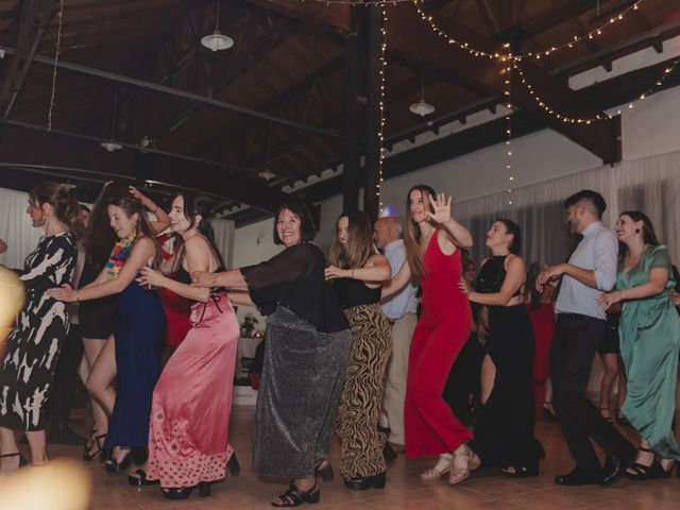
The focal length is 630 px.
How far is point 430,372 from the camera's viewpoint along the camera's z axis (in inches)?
121

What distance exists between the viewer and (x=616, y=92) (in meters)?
7.42

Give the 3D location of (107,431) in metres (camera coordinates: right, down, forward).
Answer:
(-1.18, 0.90, 3.19)

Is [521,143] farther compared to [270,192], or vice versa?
[270,192]

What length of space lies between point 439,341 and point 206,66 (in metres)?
6.92

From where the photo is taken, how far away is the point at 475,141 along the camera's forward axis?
9242mm

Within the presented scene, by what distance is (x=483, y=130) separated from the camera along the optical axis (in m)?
9.09

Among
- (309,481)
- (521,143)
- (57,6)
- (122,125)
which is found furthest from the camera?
(122,125)

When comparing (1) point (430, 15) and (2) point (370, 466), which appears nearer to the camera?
(2) point (370, 466)

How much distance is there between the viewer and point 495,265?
140 inches

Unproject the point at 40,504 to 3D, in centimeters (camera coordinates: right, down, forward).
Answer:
(-122, 102, 256)

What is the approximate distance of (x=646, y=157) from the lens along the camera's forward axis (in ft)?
24.1

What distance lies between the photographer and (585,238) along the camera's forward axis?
3.38 m

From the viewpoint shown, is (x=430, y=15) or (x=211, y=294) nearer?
(x=211, y=294)

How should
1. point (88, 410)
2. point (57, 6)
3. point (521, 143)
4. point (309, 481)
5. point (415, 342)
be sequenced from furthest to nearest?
point (521, 143) > point (57, 6) > point (88, 410) > point (415, 342) > point (309, 481)

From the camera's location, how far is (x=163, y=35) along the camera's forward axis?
961 cm

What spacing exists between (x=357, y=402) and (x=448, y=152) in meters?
7.33

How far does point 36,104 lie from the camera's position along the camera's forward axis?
10406 millimetres

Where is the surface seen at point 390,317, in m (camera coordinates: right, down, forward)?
(0.33, 0.41, 4.11)

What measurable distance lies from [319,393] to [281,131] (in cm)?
933

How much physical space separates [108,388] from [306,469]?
1.30 meters

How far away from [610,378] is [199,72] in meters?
6.87

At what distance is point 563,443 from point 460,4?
17.2 feet
